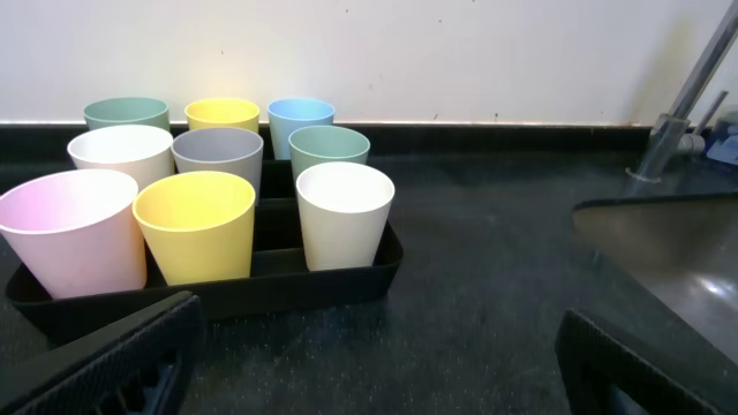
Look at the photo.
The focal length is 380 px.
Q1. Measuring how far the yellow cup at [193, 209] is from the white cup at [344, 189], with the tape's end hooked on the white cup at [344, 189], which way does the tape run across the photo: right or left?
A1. left

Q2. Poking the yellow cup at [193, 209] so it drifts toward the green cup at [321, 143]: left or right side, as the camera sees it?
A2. left

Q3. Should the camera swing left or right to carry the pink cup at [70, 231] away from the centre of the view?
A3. right

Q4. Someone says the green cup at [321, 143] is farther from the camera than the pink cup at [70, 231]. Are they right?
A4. yes

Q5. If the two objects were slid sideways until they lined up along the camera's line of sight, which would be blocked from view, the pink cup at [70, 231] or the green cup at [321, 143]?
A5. the green cup

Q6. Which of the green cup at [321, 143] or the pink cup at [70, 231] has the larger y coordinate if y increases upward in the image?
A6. the green cup

